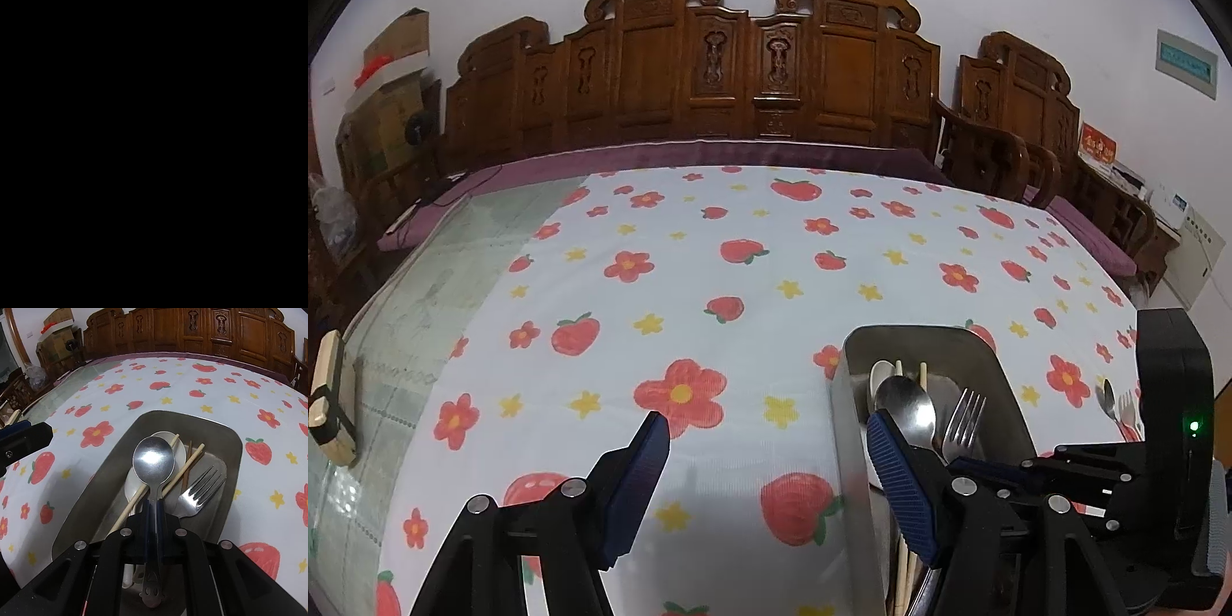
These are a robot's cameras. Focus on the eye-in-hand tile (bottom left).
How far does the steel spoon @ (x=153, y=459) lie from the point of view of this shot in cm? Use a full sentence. The range from the camera to the steel spoon @ (x=153, y=459) is 14.3 cm.
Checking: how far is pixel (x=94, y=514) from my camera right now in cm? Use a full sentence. The estimated depth of pixel (x=94, y=514) from the camera is 14.2 cm.
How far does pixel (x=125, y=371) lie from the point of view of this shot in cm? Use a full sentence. From the viewpoint of this photo, pixel (x=125, y=371) is 44.0 cm away.
